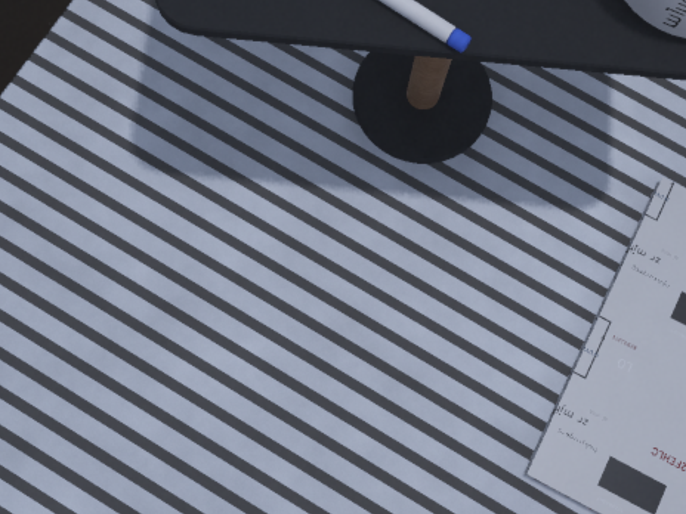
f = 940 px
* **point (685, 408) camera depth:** 24.5 inches.
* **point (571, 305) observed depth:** 25.4 inches.
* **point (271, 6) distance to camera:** 17.1 inches.
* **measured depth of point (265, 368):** 24.8 inches.
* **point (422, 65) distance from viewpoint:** 23.5 inches.
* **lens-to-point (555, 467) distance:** 24.1 inches.
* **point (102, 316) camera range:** 25.0 inches.
